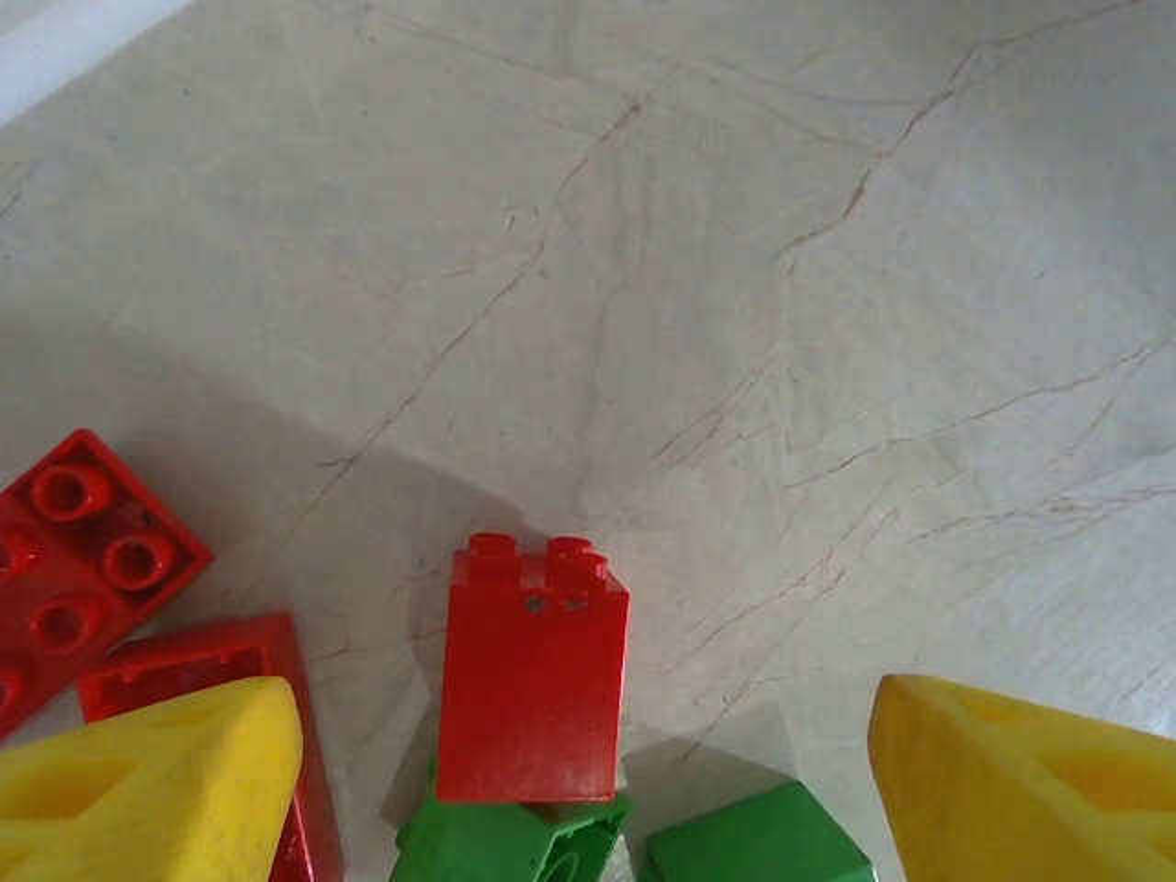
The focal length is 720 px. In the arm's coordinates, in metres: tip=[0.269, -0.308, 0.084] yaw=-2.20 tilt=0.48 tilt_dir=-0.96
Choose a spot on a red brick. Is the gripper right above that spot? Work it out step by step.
Red brick: at (533, 671)
Going straight down, the gripper lands at: (550, 646)
Offset right in the picture ≈ -0.003 m
Offset up in the picture ≈ -0.005 m
Picture right, in the arm's axes = (cos(yaw), sin(yaw)) = (cos(-2.20), sin(-2.20)) = (-0.589, -0.808)
Picture up, in the arm's axes = (-sin(yaw), cos(yaw)) = (0.808, -0.589)
Move = offset right * picture right + offset up * picture up = -0.003 * (-0.589, -0.808) + (-0.005) * (0.808, -0.589) = (-0.002, 0.005) m
Target = tip + move = (0.269, -0.308) + (-0.002, 0.005) = (0.267, -0.303) m
Length of the move = sqrt((-0.002)^2 + 0.005^2) = 0.005 m
Lined up (within 0.02 m)? 0.005 < 0.02, so yes
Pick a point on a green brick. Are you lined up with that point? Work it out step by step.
Green brick: at (506, 842)
Going straight down, the gripper lands at: (550, 646)
Offset right in the picture ≈ -0.007 m
Offset up in the picture ≈ -0.037 m
Picture right, in the arm's axes = (cos(yaw), sin(yaw)) = (cos(-2.20), sin(-2.20)) = (-0.589, -0.808)
Picture up, in the arm's axes = (-sin(yaw), cos(yaw)) = (0.808, -0.589)
Move = offset right * picture right + offset up * picture up = -0.007 * (-0.589, -0.808) + (-0.037) * (0.808, -0.589) = (-0.026, 0.027) m
Target = tip + move = (0.269, -0.308) + (-0.026, 0.027) = (0.243, -0.281) m
Length of the move = sqrt((-0.026)^2 + 0.027^2) = 0.037 m
Lined up (within 0.02 m)? 0.037 >= 0.02, so no
